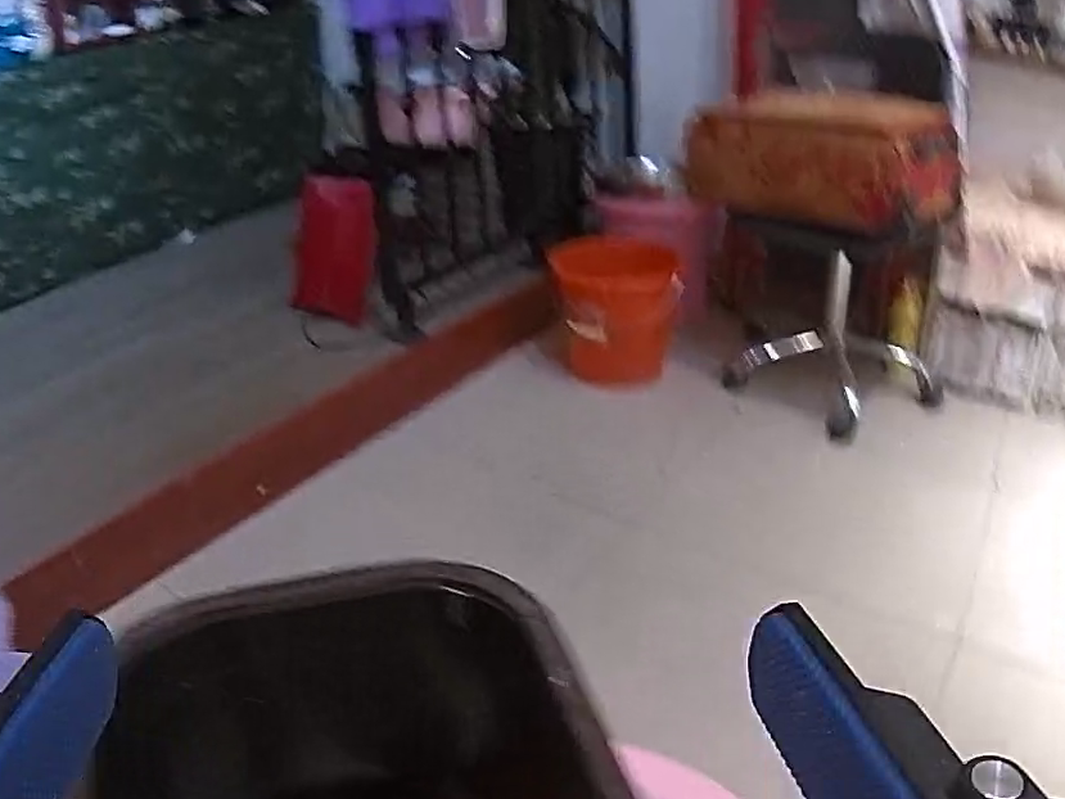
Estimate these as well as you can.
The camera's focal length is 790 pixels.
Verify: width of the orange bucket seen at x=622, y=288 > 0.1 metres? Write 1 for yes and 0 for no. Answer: 1
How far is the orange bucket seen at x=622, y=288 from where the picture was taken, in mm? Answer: 1613 millimetres
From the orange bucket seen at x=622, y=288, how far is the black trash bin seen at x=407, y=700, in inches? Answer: 53.0 inches
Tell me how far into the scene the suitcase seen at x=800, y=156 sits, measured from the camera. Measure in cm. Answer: 130.5 centimetres
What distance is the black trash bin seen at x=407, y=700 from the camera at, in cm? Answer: 38.5 centimetres
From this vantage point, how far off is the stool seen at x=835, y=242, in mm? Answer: 1306 millimetres
